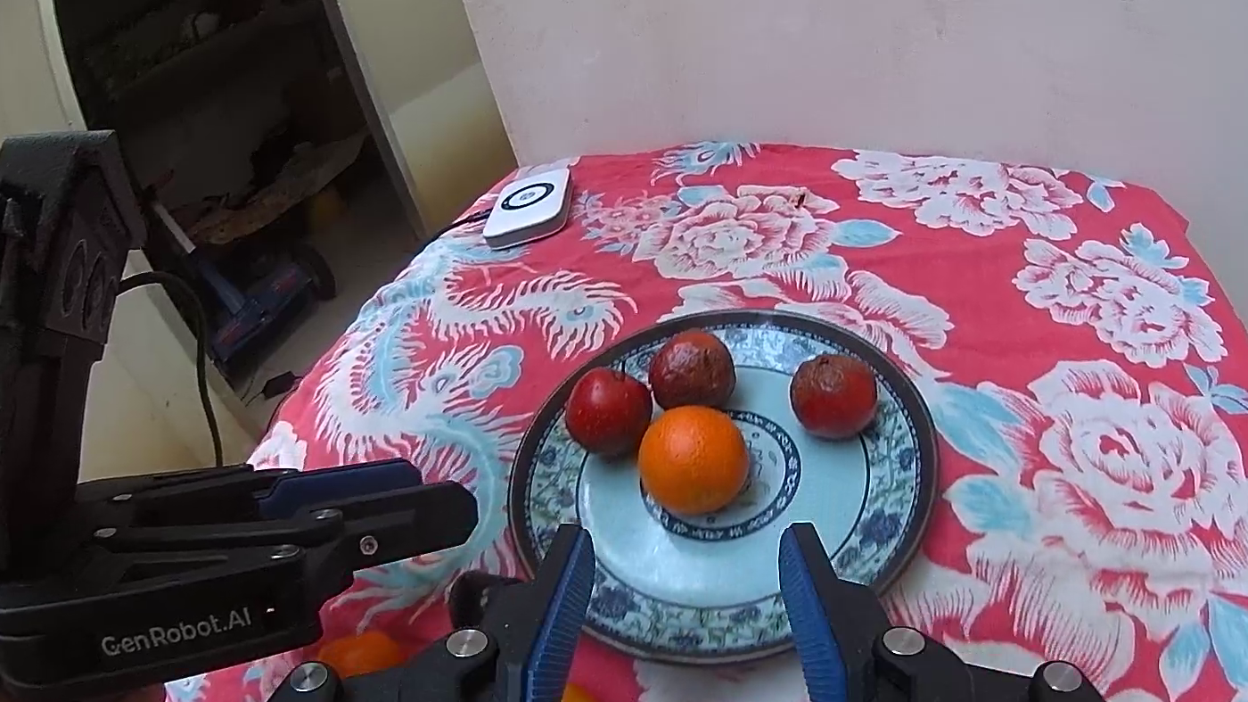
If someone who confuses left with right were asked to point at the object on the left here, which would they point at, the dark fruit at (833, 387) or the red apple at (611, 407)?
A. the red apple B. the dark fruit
B
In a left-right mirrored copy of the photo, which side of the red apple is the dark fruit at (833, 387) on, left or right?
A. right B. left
B
